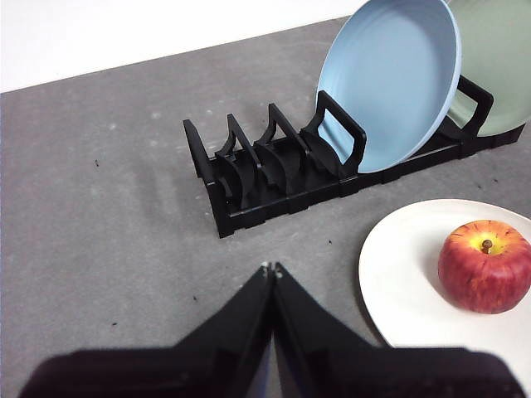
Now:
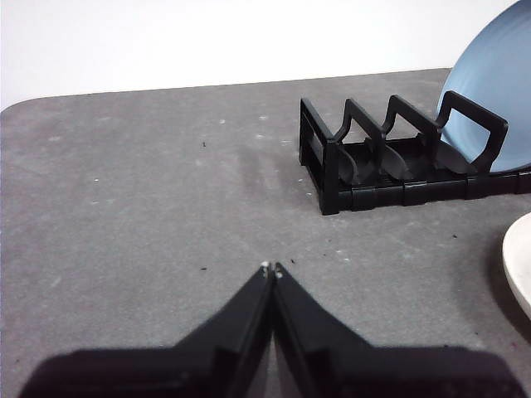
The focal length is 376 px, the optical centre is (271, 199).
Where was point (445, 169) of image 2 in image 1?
[324, 169]
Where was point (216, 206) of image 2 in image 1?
[118, 246]
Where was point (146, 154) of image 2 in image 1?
[37, 187]
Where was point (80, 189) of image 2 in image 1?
out of view
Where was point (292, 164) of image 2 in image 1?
[189, 177]
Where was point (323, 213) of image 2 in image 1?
[220, 236]
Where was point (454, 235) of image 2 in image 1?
[329, 241]
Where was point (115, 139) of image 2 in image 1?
[0, 171]
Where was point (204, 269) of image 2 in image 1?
[115, 324]
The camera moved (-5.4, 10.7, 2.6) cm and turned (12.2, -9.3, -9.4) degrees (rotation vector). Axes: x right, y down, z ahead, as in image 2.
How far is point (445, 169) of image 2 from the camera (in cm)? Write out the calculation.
In image 1: (324, 169)
Lens distortion: small
With the camera's turn undone = (324, 169) rotated by (-12.2, 9.3, 9.4) degrees = (387, 264)
Parallax in y = 264 − 169 = 95 px
Pixels from centre = 264 − 199 = 65 px
Depth = (focal length × move down − pixels from centre × move ahead) / parallax = (376 × 10.7 − 65 × 2.6) / 95 = (4023.2 − 169) / 95 = 3854.2 / 95 = 40.6 cm
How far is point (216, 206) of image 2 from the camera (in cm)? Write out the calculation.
In image 1: (118, 246)
Lens distortion: small
With the camera's turn undone = (118, 246) rotated by (-12.2, 9.3, 9.4) degrees = (168, 305)
Parallax in y = 305 − 206 = 99 px
Pixels from centre = 305 − 199 = 106 px
Depth = (focal length × move down − pixels from centre × move ahead) / parallax = (376 × 10.7 − 106 × 2.6) / 99 = (4023.2 − 275.6) / 99 = 3747.6 / 99 = 37.9 cm
